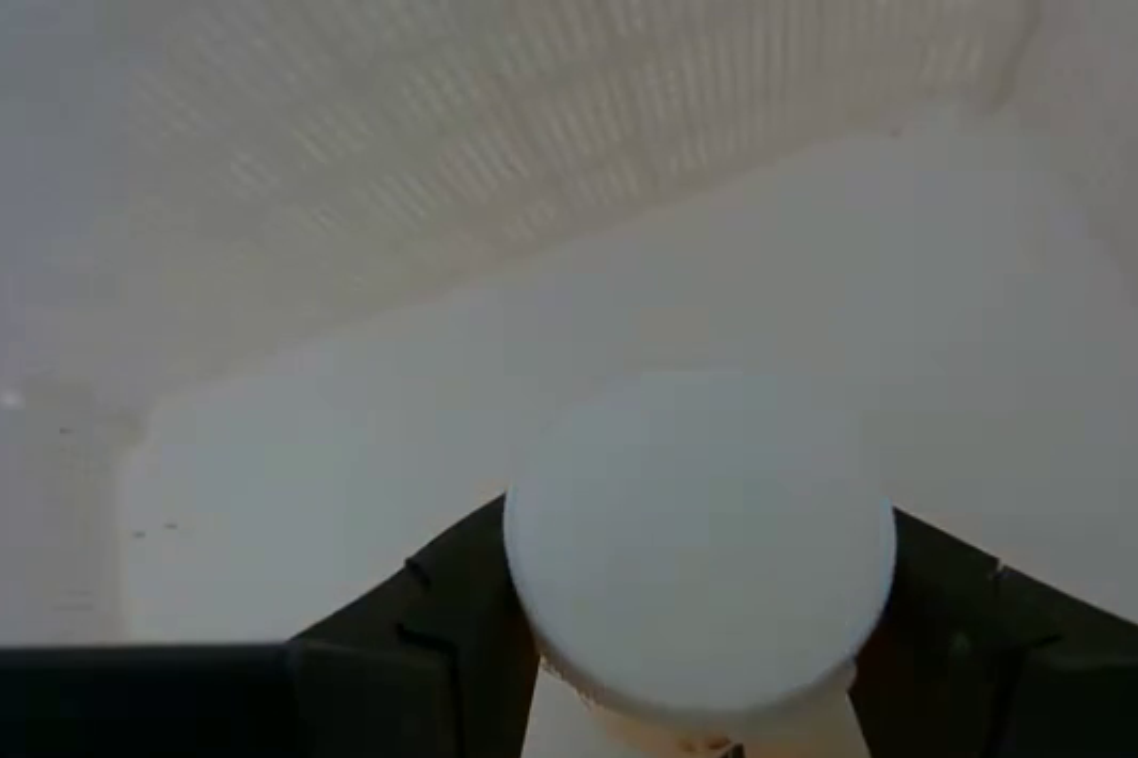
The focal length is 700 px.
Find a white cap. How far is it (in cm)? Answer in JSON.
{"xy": [703, 526], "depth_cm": 7.7}
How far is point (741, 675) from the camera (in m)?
0.07
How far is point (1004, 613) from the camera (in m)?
0.06
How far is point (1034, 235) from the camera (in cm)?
15.8
